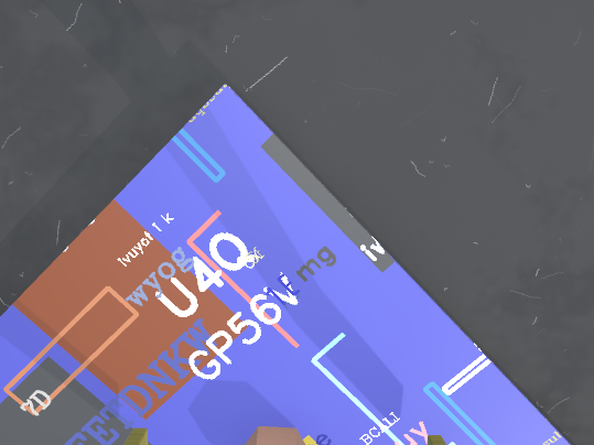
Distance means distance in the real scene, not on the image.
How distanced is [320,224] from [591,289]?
10.9 centimetres

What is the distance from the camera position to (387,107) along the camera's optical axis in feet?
0.522

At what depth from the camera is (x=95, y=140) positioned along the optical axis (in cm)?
16.0

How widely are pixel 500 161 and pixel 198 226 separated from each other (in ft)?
0.365

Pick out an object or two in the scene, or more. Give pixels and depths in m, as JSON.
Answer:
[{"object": "book", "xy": [243, 337], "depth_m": 0.167}]

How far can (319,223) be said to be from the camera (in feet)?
0.518

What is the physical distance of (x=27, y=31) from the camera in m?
0.152

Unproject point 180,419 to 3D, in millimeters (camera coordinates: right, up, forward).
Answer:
(-46, -77, 174)

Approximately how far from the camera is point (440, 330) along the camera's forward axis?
0.549 feet

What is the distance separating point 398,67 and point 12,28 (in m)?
0.134

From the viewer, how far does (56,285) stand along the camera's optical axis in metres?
0.162

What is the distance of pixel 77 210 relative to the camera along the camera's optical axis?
166mm

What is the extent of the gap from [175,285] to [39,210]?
0.194 ft

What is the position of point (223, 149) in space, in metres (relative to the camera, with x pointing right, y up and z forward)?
(-0.025, 0.025, 0.152)

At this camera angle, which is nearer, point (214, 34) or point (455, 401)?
point (214, 34)

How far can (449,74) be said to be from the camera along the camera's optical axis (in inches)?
6.18
